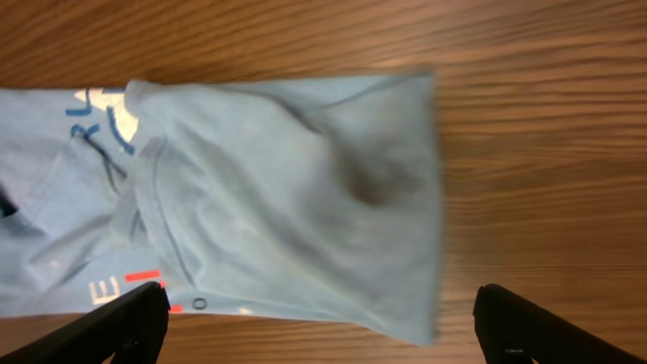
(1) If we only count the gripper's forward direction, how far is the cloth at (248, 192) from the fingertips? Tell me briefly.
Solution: Approximately 154 mm.
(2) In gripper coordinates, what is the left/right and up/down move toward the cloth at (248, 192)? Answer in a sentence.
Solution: It's 57 mm to the left and 42 mm down.
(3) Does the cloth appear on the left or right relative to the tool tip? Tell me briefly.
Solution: Left for the cloth.
